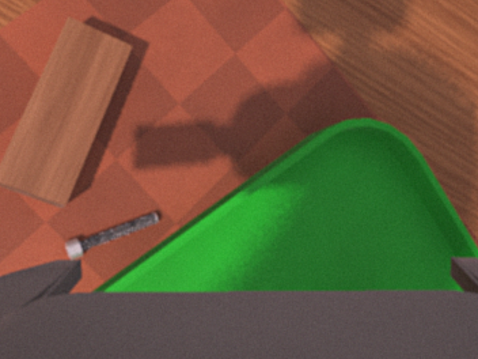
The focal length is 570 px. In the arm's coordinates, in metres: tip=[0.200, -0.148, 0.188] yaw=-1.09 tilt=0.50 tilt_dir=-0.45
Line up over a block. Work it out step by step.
Block: pixel (63, 114)
Going straight down, the gripper lands at: (138, 248)
Error right in the picture ≈ -0.041 m
Error up in the picture ≈ 0.061 m
Picture right, in the arm's axes = (cos(yaw), sin(yaw)) = (cos(-1.09), sin(-1.09)) = (0.462, -0.887)
Picture up, in the arm's axes = (-sin(yaw), cos(yaw)) = (0.887, 0.462)
Move = error right × picture right + error up × picture up = -0.041 × (0.462, -0.887) + 0.061 × (0.887, 0.462) = (0.035, 0.065) m
New position = tip + move = (0.200, -0.148) + (0.035, 0.065) = (0.235, -0.083) m
Length of the move = √(0.035² + 0.065²) = 0.074 m
Lined up to begin with (within 0.02 m)? 0.074 ≥ 0.02, so no
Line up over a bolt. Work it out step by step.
Bolt: pixel (105, 237)
Going straight down, the gripper lands at: (138, 248)
Error right in the picture ≈ -0.018 m
Error up in the picture ≈ 0.006 m
Picture right, in the arm's axes = (cos(yaw), sin(yaw)) = (cos(-1.09), sin(-1.09)) = (0.462, -0.887)
Picture up, in the arm's axes = (-sin(yaw), cos(yaw)) = (0.887, 0.462)
Move = error right × picture right + error up × picture up = -0.018 × (0.462, -0.887) + 0.006 × (0.887, 0.462) = (-0.003, 0.019) m
New position = tip + move = (0.200, -0.148) + (-0.003, 0.019) = (0.197, -0.129) m
Length of the move = √((-0.003)² + 0.019²) = 0.019 m
Lined up to begin with (within 0.02 m)? 0.019 < 0.02, so yes
